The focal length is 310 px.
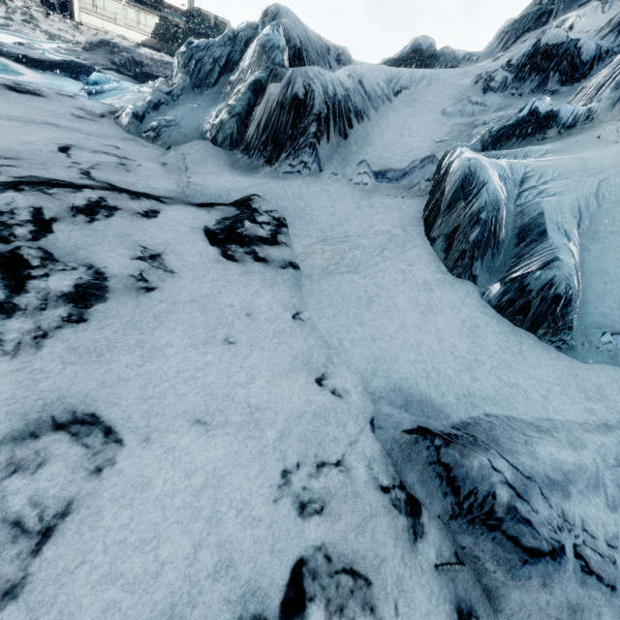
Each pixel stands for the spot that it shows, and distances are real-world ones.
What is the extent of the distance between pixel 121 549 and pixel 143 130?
39.6ft

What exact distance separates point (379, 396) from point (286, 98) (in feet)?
27.0

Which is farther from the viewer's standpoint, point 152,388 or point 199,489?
point 152,388

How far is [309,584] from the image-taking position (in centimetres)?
226

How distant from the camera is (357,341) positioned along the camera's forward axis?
14.8 feet

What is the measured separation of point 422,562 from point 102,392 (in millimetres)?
3281

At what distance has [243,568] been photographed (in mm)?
2252

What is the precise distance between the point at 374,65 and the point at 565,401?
1351 cm

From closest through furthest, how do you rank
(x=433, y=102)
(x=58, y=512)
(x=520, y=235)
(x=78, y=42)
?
(x=58, y=512)
(x=520, y=235)
(x=433, y=102)
(x=78, y=42)

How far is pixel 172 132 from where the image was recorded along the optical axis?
33.5ft

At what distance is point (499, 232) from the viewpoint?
5387mm

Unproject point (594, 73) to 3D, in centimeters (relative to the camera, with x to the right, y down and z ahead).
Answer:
(904, -753, 985)

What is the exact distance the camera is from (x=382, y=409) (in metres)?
3.70

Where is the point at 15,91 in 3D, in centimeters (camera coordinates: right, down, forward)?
(-939, -698, 990)

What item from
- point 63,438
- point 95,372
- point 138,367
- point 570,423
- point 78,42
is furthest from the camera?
point 78,42

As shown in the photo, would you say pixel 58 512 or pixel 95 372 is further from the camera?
pixel 95 372

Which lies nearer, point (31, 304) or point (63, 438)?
point (63, 438)

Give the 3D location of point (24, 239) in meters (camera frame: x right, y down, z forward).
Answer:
(-3.64, -0.90, 3.96)

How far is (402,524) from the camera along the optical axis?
285cm

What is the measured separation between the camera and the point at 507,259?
17.9ft

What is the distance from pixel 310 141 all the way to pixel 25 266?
22.3ft

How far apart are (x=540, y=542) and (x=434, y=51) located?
2491 cm

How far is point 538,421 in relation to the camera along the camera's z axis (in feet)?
12.2
